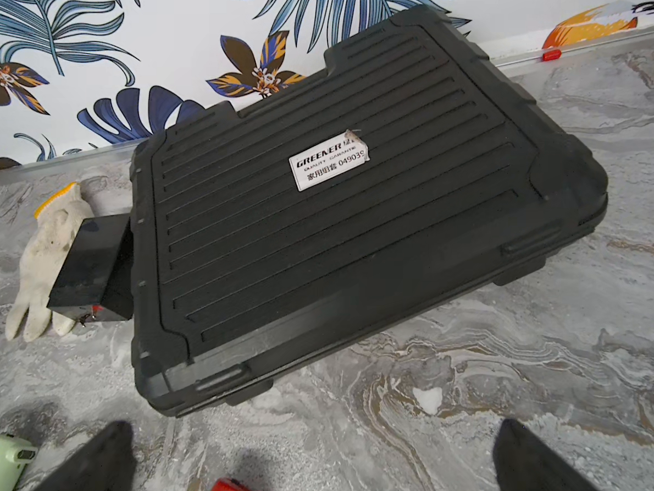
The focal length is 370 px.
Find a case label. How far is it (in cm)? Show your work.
Location: (338, 154)
Endpoints: (293, 174), (365, 143)
Span in pixels = sqrt((365 - 293)**2 + (174 - 143)**2) = 78 px
True span ~ 6.6 cm
Depth = focal length * true span / span in pixels = 370 * 6.6 / 78 = 31.3 cm
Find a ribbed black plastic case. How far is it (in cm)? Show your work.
Location: (272, 272)
Endpoints: (133, 290), (538, 109)
Span in pixels = sqrt((538 - 133)**2 + (290 - 109)**2) = 444 px
True span ~ 34.9 cm
Depth = focal length * true span / span in pixels = 370 * 34.9 / 444 = 29.1 cm
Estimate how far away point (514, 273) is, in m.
0.276
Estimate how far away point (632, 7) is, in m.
0.402
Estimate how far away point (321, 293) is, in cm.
25.9
